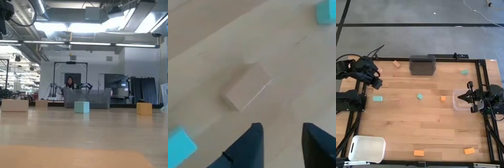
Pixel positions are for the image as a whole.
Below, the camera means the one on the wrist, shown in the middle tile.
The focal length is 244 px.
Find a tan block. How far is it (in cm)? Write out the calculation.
Pixel: (246, 85)
Endpoints: (226, 105), (262, 68)
Size in pixels = sqrt((262 - 226)^2 + (105 - 68)^2) = 52 px
Actual size: about 7.1 cm
Depth = focal length * actual size / size in pixels = 244 * 7.1 / 52 = 33.3 cm
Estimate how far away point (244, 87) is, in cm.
32.4
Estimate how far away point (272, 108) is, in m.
0.350
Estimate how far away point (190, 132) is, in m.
0.303
